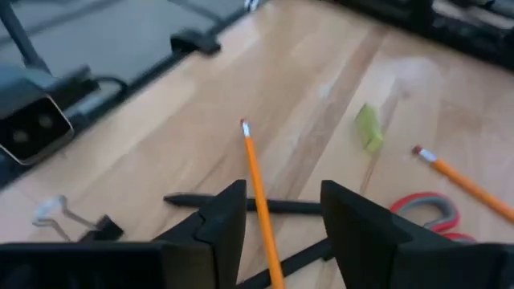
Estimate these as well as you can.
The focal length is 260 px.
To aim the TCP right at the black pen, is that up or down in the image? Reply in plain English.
Go down.
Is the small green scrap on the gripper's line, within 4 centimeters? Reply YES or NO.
NO
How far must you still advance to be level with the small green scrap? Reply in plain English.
It's 14.2 centimeters.
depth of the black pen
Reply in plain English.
Maybe 19.6 centimeters.
